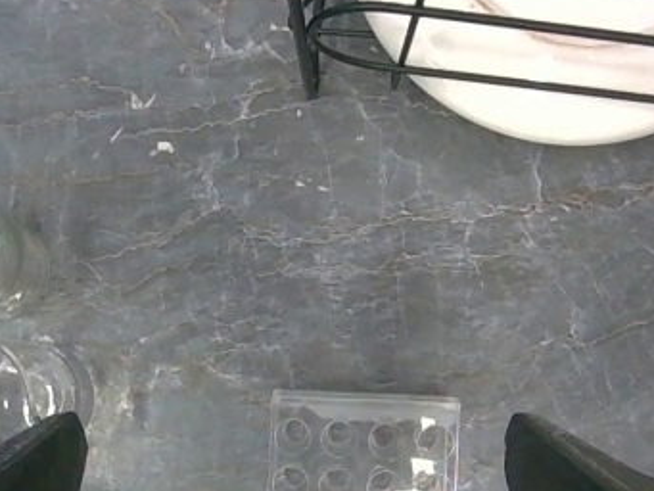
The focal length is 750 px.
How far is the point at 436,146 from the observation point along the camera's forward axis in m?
0.347

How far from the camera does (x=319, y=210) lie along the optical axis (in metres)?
0.342

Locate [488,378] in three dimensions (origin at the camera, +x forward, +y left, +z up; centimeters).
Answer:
(32.9, -7.1, -5.9)

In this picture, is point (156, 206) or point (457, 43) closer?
point (457, 43)

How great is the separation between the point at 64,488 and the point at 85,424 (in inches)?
7.99

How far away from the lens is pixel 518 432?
5.47 inches

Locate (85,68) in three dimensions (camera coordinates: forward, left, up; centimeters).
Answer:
(35.3, 11.2, 8.2)

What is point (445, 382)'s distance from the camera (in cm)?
32.9

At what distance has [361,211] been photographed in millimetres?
342

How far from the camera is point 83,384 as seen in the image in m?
0.327

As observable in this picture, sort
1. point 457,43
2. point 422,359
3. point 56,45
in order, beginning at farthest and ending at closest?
point 56,45, point 422,359, point 457,43

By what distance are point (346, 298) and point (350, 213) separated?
0.038m

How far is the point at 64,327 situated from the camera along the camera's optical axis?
332mm

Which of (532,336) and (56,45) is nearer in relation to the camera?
(532,336)

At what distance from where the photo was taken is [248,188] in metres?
0.343

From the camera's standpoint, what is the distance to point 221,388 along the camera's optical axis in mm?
327

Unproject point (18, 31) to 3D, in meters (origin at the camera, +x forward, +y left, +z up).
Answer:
(0.356, 0.145, 0.100)

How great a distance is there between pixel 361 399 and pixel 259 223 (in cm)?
9.1

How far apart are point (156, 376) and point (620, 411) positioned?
0.675 feet

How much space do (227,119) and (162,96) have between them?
3.2cm

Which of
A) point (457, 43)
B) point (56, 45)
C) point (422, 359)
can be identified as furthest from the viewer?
point (56, 45)

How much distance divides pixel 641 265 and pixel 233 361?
18.7cm
